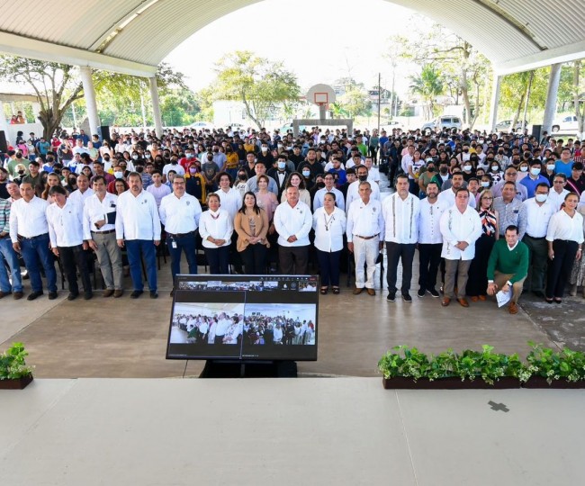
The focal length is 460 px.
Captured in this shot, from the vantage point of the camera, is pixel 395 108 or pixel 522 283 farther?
pixel 395 108

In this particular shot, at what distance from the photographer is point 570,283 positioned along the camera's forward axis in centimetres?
635

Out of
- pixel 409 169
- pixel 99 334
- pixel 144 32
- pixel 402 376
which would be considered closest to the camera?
pixel 402 376

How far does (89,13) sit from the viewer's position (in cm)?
1611

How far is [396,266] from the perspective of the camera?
20.6 feet

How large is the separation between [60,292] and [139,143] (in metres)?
9.89

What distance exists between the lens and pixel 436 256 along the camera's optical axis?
6.36 m

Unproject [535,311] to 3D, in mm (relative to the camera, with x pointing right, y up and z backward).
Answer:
(3101, -877, -5852)

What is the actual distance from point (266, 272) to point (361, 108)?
5155 centimetres

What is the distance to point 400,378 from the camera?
126 inches

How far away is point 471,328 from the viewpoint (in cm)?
539

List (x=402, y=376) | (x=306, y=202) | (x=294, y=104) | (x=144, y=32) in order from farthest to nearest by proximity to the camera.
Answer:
(x=294, y=104) → (x=144, y=32) → (x=306, y=202) → (x=402, y=376)

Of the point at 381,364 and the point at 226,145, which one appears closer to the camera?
the point at 381,364

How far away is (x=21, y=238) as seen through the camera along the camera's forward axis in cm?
654

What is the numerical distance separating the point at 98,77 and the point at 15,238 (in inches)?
974

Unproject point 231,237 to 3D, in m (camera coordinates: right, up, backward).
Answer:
(-0.88, 0.08, -6.63)

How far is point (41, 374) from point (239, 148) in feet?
36.0

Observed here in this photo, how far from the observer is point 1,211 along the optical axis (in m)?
6.51

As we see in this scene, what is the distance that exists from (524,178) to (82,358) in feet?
23.7

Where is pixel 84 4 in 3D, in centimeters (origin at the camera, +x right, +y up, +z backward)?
(-691, 793, -1524)

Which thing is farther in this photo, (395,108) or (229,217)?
(395,108)

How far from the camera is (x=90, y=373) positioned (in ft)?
15.2

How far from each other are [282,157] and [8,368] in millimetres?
5992
